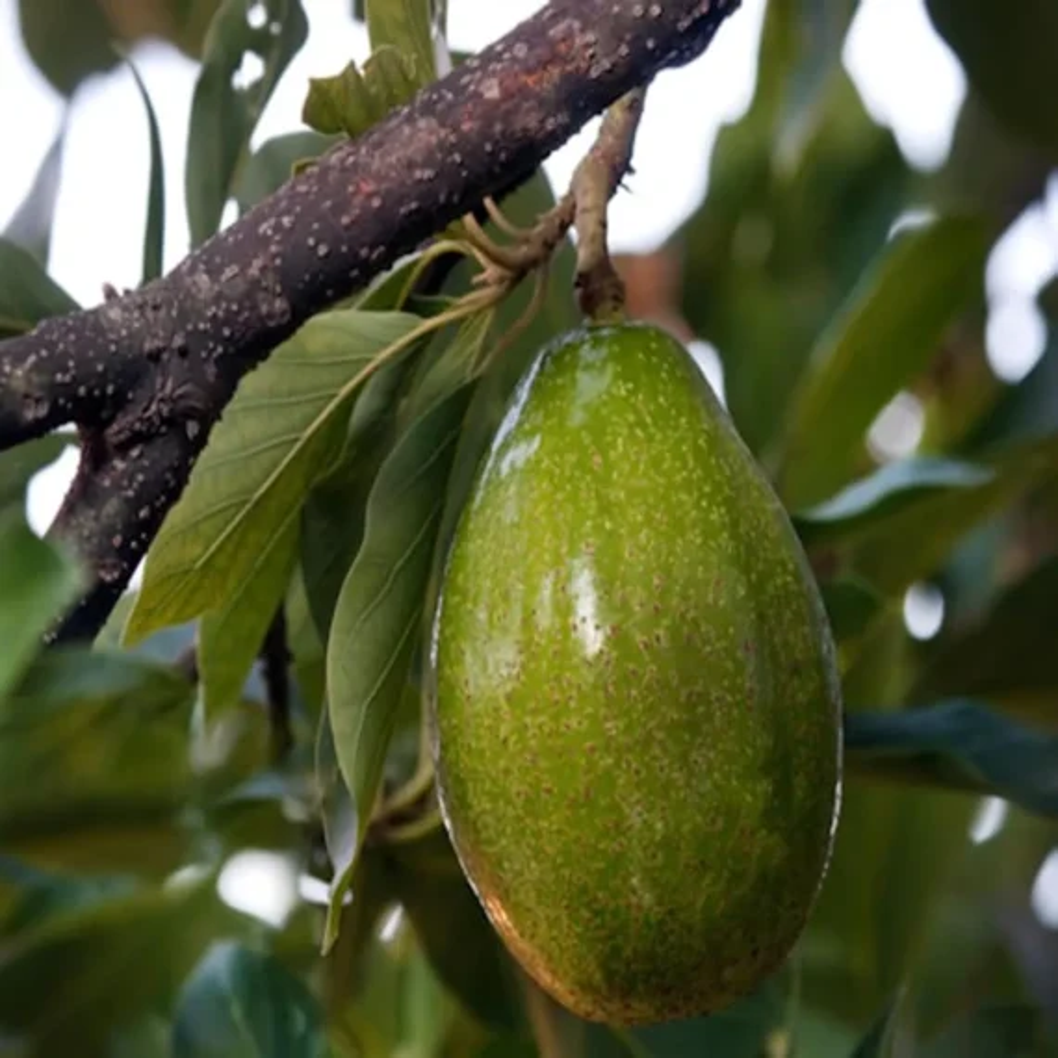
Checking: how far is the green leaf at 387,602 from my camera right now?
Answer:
475 millimetres
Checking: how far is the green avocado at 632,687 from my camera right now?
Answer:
439 millimetres
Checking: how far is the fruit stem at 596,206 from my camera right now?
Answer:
485 millimetres
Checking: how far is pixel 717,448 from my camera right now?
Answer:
474 millimetres
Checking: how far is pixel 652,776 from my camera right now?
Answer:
437 millimetres
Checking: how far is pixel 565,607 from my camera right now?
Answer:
449 millimetres
